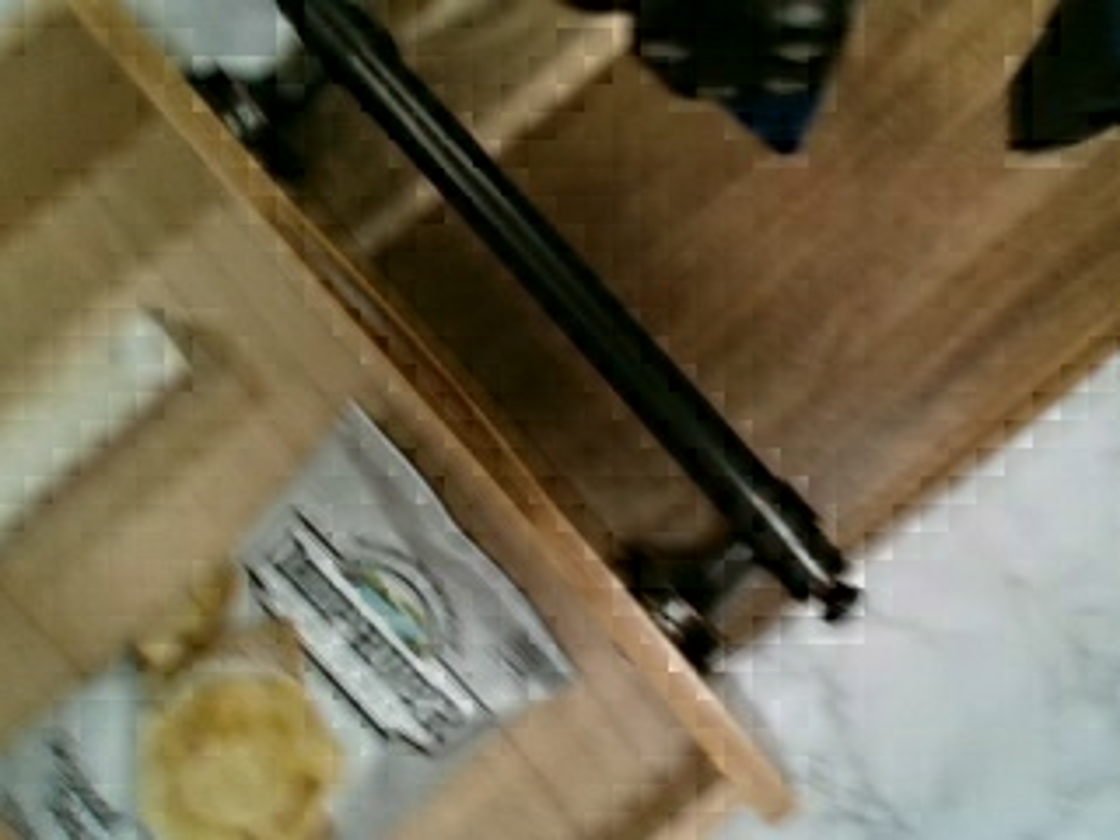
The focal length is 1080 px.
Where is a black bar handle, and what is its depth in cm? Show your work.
Pixel: (761, 505)
Edges: (551, 315), (595, 276)
Size in the image = √((595 - 551)² + (315 - 276)²) = 59 px
Real size ≈ 2.0 cm
Depth = focal length × real size / size in the image = 1080 × 2.0 / 59 = 36.6 cm
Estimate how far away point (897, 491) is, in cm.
41.9
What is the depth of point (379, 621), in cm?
37.3
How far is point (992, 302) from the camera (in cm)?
42.5
